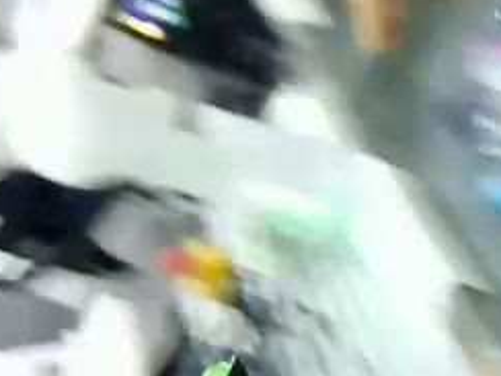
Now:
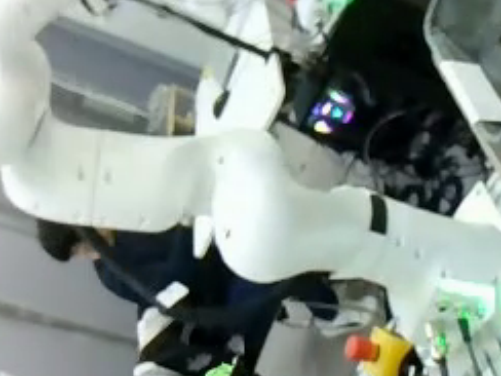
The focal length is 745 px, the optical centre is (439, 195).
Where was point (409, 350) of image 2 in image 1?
[227, 263]
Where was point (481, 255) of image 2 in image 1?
[300, 165]
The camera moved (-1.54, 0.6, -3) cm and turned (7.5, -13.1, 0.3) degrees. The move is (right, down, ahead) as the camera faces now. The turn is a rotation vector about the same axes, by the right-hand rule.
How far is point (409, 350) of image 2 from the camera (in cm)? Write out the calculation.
Match in image 1: (227, 263)
Lens distortion: too large to triangulate
Estimated depth ≈ 115.9 cm
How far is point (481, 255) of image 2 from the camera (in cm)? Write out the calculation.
Match in image 1: (300, 165)
Lens distortion: small
Corrected for the turn = (300, 165) rotated by (-7.5, 13.1, -0.3) degrees = (472, 263)
Shift in x = 472 - 481 = -9 px, too small to triangulate
Estimated depth ≈ 100.5 cm
